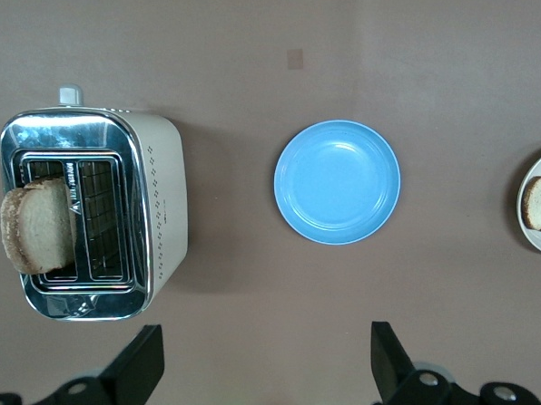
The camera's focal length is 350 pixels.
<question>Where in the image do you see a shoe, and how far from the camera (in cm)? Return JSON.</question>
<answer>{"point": null, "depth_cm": null}</answer>
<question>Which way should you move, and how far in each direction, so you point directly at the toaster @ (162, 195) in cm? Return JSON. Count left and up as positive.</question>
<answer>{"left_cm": 15.2, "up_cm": 4.2}</answer>
